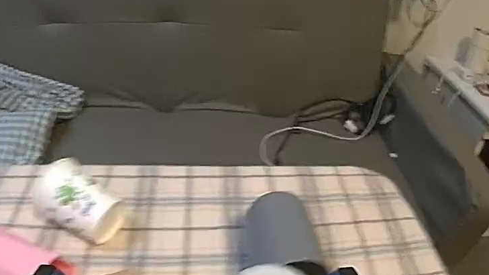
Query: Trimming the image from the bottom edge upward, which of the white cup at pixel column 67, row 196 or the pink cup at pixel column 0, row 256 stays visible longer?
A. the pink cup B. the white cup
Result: B
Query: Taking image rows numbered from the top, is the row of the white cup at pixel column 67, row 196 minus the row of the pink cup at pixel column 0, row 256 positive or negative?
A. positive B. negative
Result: B
